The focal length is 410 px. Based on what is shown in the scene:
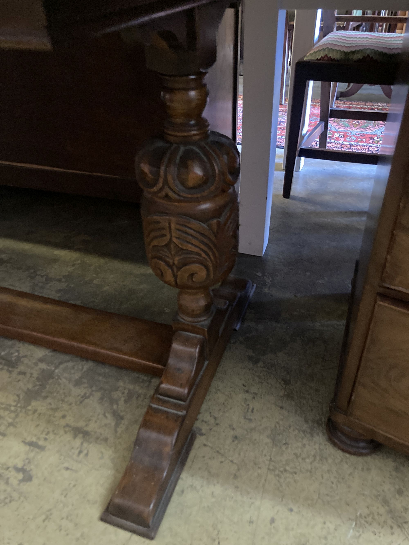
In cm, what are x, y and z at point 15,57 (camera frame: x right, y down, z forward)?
(-57, -65, 125)

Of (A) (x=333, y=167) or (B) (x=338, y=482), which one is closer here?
(B) (x=338, y=482)

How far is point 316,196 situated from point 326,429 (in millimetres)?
1145

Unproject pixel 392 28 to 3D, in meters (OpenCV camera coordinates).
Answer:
(1.88, -2.46, 4.16)

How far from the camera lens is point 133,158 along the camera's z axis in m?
1.29

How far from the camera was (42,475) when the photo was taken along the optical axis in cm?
75

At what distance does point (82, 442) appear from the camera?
802 mm

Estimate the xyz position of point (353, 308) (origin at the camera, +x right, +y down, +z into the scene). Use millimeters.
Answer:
(308, 74, 857)

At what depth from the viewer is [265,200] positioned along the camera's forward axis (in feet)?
3.94

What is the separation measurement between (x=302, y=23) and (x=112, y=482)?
1.68m

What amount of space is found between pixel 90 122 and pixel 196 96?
79 cm

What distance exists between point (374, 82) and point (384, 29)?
12.1 ft

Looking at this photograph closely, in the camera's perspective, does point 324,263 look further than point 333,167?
No

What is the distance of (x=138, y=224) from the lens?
5.08ft

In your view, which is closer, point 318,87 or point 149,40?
point 149,40

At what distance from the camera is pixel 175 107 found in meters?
0.61

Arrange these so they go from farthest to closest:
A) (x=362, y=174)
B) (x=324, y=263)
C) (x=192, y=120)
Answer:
(x=362, y=174)
(x=324, y=263)
(x=192, y=120)

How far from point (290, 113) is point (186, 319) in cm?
112

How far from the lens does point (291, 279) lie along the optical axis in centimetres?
124

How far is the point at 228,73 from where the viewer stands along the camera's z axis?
4.02ft

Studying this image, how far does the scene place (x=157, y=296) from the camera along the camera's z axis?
1186mm

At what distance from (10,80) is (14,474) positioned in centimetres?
115

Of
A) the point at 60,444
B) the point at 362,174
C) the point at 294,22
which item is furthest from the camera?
the point at 362,174
